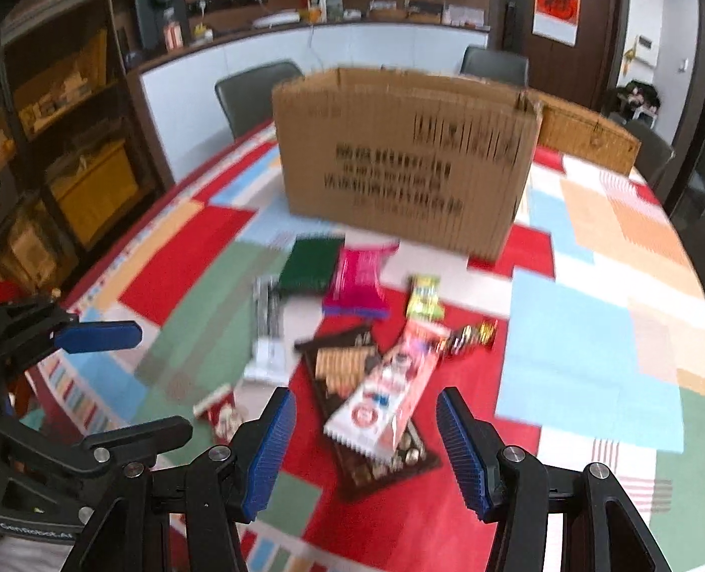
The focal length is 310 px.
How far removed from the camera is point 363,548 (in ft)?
0.46

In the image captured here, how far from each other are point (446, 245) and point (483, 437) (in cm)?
23.4

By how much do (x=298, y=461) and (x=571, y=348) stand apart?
23.9 cm

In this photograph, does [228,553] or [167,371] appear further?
[167,371]

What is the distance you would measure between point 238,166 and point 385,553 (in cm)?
53.6

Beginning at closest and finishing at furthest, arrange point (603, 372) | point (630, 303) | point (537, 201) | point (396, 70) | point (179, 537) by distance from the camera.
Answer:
1. point (179, 537)
2. point (603, 372)
3. point (630, 303)
4. point (396, 70)
5. point (537, 201)

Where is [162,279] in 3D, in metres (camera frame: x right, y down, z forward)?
(-0.215, -0.011, 0.305)

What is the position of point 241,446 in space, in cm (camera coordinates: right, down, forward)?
(-3.4, 4.8, 8.0)

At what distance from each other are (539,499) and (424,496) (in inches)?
5.31

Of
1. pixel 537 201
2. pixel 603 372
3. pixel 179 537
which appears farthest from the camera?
pixel 537 201

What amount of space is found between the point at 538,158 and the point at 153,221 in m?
0.65

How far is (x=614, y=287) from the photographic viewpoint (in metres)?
0.26

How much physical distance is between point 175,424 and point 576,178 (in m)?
0.62

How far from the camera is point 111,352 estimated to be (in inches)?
9.63

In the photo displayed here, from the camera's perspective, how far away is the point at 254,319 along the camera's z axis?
26.1 cm

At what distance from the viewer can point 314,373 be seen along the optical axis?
210mm

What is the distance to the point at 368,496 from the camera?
0.16 m

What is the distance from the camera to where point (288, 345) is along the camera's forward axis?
0.24 m

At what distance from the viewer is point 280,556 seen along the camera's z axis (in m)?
0.14

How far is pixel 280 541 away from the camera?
143 mm

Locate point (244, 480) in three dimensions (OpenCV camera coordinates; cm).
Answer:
(-2.9, 5.1, 6.7)

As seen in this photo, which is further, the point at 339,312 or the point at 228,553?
the point at 339,312

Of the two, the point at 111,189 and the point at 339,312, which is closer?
the point at 339,312
